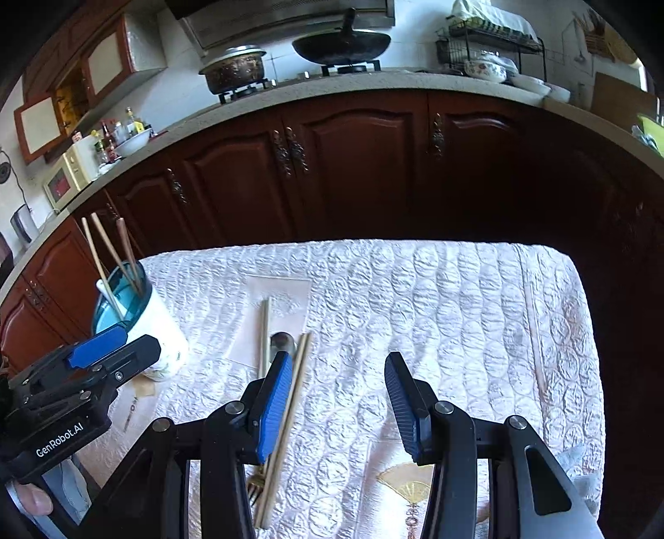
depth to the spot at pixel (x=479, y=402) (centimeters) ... 21.7
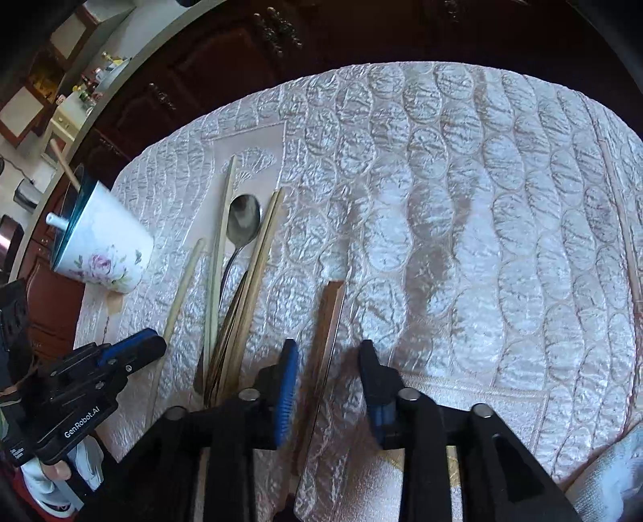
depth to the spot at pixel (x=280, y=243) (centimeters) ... 17.1
